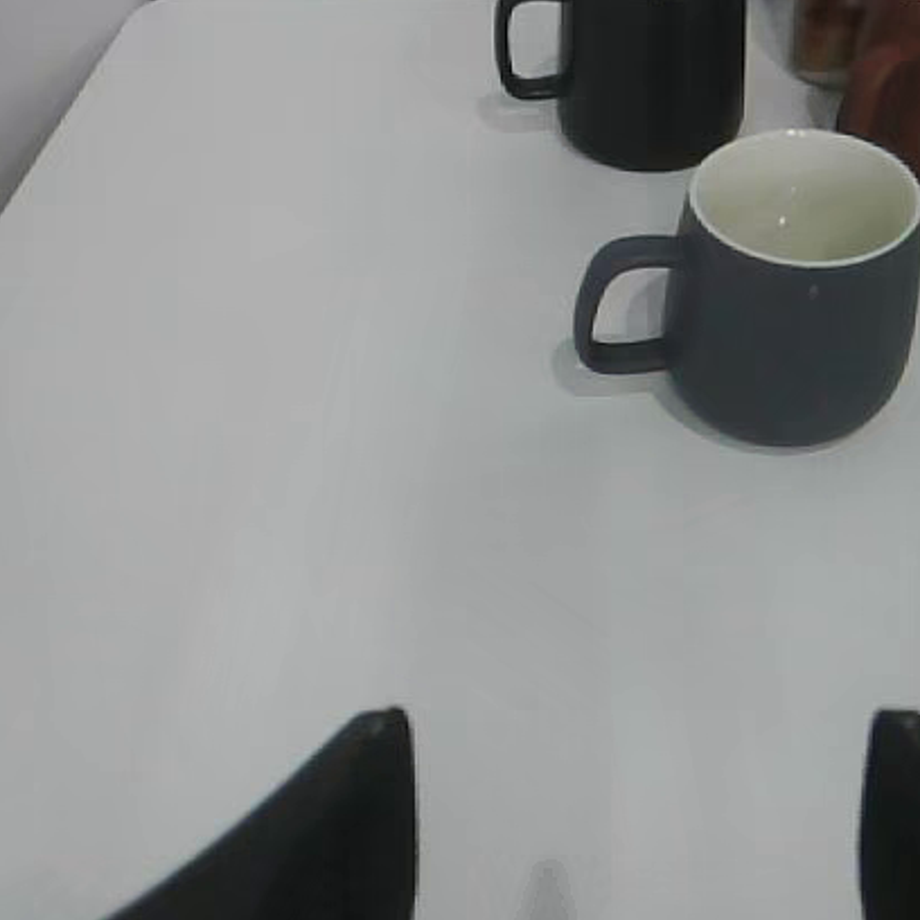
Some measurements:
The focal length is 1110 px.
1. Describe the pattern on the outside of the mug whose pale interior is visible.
Plain, with no pattern
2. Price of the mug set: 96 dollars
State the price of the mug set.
The mug set costs 96 dollars.
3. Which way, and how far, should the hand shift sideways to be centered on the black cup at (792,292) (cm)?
5.3 cm to the right.
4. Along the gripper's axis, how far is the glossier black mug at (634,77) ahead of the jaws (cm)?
42.3 cm.
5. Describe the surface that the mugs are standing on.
They are standing on a smooth, pale grey or white tabletop.
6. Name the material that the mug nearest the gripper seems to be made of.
Glazed ceramic
